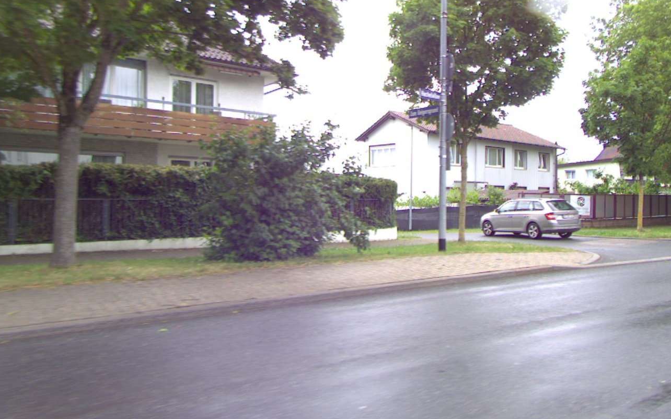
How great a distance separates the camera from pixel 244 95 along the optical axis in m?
20.0

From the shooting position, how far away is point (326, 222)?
409 inches

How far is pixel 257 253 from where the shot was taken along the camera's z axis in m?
9.58

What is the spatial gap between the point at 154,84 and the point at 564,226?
15.0 m

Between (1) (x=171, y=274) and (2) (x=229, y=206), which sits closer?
(1) (x=171, y=274)

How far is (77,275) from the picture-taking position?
281 inches

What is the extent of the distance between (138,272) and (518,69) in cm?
1027

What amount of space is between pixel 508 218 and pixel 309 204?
1262 cm

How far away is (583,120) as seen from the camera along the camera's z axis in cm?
2146

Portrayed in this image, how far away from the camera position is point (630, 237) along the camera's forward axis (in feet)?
54.0

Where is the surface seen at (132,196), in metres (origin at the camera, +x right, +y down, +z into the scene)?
(-5.14, -0.31, 12.90)

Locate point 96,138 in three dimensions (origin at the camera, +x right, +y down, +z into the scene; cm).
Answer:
(-772, -220, 1637)

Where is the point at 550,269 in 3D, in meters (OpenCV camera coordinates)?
(3.64, 0.99, 8.88)

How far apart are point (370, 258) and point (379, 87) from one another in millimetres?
7112

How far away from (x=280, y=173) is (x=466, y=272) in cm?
383

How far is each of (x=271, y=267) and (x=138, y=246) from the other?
6.04m

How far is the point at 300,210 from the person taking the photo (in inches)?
417

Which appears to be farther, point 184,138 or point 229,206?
point 184,138

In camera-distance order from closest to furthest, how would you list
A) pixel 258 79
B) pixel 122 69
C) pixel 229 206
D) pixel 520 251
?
pixel 229 206, pixel 520 251, pixel 122 69, pixel 258 79

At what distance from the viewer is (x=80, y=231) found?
39.6 ft

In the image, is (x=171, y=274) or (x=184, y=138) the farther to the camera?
(x=184, y=138)

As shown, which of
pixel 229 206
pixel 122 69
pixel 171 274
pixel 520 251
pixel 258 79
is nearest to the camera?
pixel 171 274

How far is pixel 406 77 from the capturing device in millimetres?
14448
